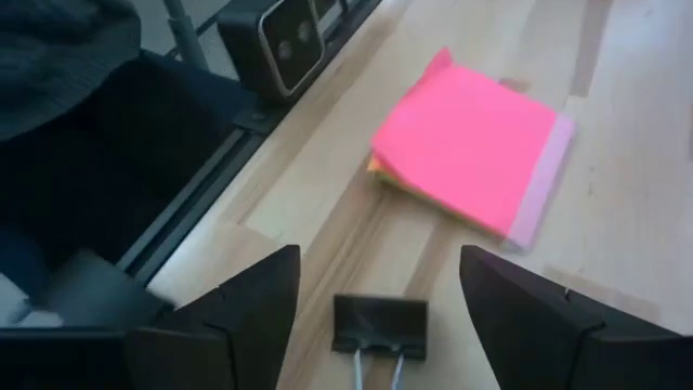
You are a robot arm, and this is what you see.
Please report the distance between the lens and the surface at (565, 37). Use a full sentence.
From the lens, the surface at (565, 37) is about 8.2 in away.

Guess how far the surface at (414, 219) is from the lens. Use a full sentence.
The estimated depth of the surface at (414, 219) from the camera is 5.9 in.

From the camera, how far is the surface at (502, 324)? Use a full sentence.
From the lens, the surface at (502, 324) is about 3.2 in away.

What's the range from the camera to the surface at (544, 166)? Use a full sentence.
The distance between the camera and the surface at (544, 166) comes out to 6.0 in.

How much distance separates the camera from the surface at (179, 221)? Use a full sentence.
In this image, the depth of the surface at (179, 221) is roughly 6.5 in.

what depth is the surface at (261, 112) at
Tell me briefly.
The surface at (261, 112) is at a depth of 7.7 in.

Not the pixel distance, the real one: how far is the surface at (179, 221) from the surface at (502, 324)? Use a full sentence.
Between the surface at (179, 221) and the surface at (502, 324), the distance is 5.6 in.

